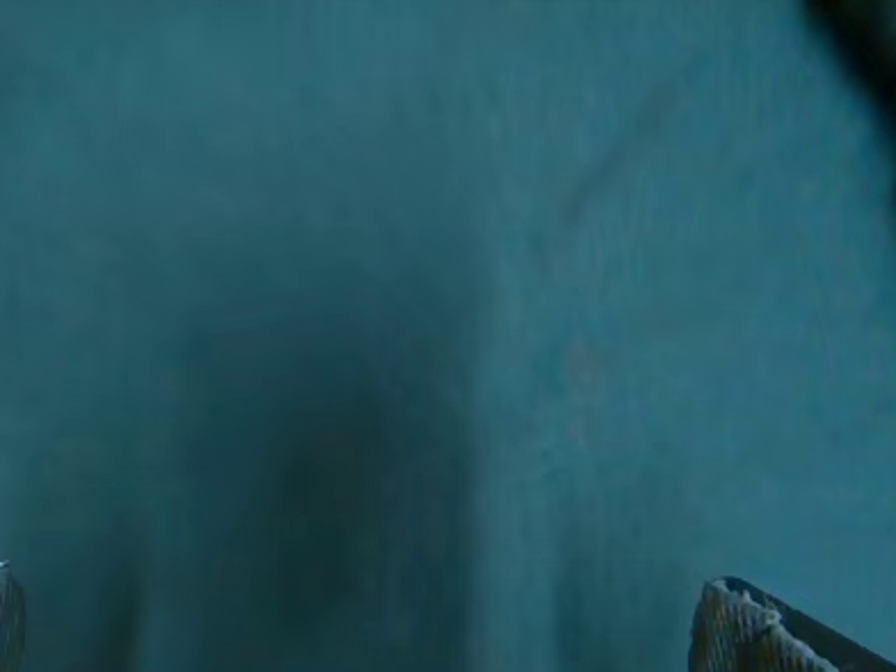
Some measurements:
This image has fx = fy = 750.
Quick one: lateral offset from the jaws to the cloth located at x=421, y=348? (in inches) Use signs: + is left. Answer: -0.6
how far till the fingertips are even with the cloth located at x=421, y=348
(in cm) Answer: 9.6
